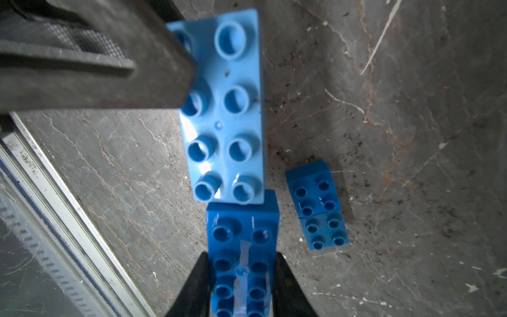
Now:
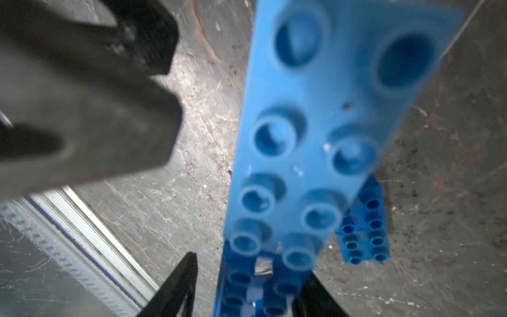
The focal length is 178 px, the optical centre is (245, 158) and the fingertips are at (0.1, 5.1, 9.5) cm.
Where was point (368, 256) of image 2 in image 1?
[329, 241]
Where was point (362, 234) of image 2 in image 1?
[321, 218]
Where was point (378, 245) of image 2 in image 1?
[335, 227]
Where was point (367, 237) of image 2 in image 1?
[326, 221]
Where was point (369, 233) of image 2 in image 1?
[327, 217]
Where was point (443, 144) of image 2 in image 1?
[382, 138]
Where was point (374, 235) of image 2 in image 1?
[331, 218]
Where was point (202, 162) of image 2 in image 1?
[183, 154]
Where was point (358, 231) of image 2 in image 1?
[318, 215]
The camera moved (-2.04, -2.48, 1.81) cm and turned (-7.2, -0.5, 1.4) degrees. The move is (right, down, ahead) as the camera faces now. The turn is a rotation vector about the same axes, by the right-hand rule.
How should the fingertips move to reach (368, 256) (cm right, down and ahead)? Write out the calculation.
In image 1: (329, 241)
Lens distortion: small
With the camera's turn undone = (329, 241) rotated by (7.2, 0.5, -1.4) degrees = (329, 213)
Disparity in y = 213 − 256 = -43 px
Pixels from centre = 213 − 158 = 55 px
Depth = (focal length × move down − pixels from centre × move ahead) / disparity = (178 × (-2.48) − 55 × 1.81) / (-43) = (-441.44 − 99.55) / (-43) = -540.99 / (-43) = 12.6 cm
Right of the camera ≈ 8.8 cm
Down from the camera ≈ 6.5 cm
Offset = (right, down, depth) − fingertips = (8.8, 6.5, 12.6) − (0.1, 5.1, 9.5) = (8.7, 1.4, 3.1) cm
If I closed now, would that point be between the fingertips? no
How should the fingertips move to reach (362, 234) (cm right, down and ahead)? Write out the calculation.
In image 1: (321, 218)
Lens distortion: small
With the camera's turn undone = (321, 218) rotated by (7.2, 0.5, -1.4) degrees = (321, 192)
Disparity in y = 192 − 234 = -42 px
Pixels from centre = 192 − 158 = 34 px
Depth = (focal length × move down − pixels from centre × move ahead) / disparity = (178 × (-2.48) − 34 × 1.81) / (-42) = (-441.44 − 61.54) / (-42) = -502.98 / (-42) = 12.0 cm
Right of the camera ≈ 8.0 cm
Down from the camera ≈ 4.7 cm
Offset = (right, down, depth) − fingertips = (8.0, 4.7, 12.0) − (0.1, 5.1, 9.5) = (7.9, -0.4, 2.5) cm
If I closed now, would that point be between the fingertips? no
